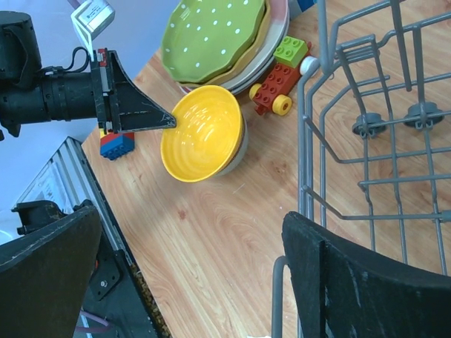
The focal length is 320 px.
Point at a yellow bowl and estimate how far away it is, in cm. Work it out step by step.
Position in the image: (200, 144)
Edge pixels: (182, 180), (224, 88)
Size in pixels = sqrt((224 - 182)**2 + (180 - 88)**2) = 101 px
True size ~ 12.5 cm
Distance from the camera = focal length * true size / size in pixels = 320 * 12.5 / 101 = 39.6 cm
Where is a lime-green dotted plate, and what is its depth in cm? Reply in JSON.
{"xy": [214, 25], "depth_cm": 49.6}
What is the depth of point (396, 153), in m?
0.34
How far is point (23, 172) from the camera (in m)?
0.78
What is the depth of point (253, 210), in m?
0.44
